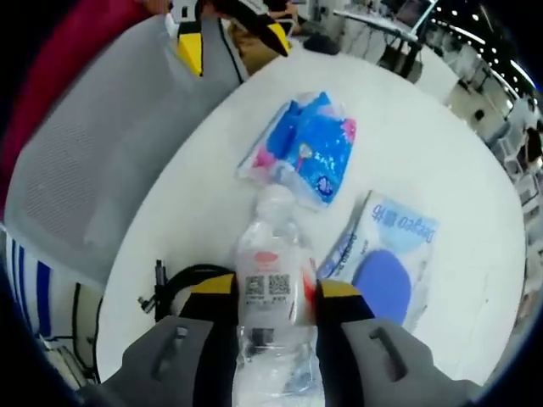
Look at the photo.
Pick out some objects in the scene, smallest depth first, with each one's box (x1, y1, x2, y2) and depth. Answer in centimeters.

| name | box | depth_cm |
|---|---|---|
| black cable | [154, 264, 234, 322] | 14.5 |
| white blue tissue pack | [318, 191, 439, 331] | 15.4 |
| blue wipes package | [238, 92, 356, 209] | 17.4 |

